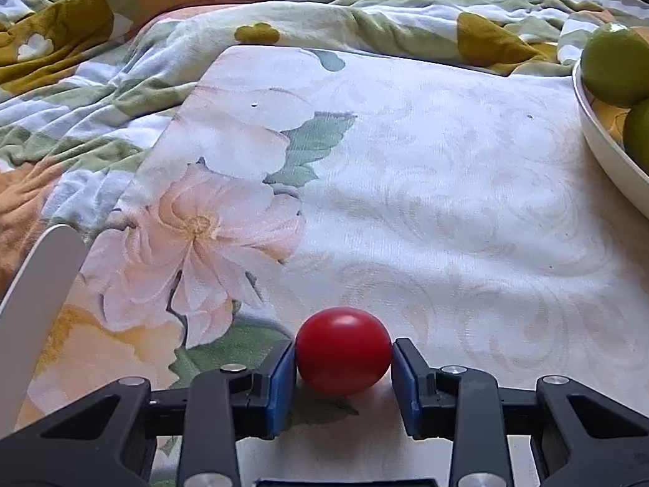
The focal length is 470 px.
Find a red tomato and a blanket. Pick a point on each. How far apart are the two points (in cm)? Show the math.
Red tomato: pixel (342, 346), depth ≈ 13.3 cm
Blanket: pixel (17, 121), depth ≈ 52.7 cm
Difference in the image plane ≈ 51.4 cm
Depth difference = 52.7 − 13.3 = 39.4 cm
Distance = √(difference in the image plane² + depth difference²) = √(51.4² + 39.4²) = 64.8 cm
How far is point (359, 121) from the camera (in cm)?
24.6
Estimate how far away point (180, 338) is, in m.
0.17
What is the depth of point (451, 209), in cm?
20.9
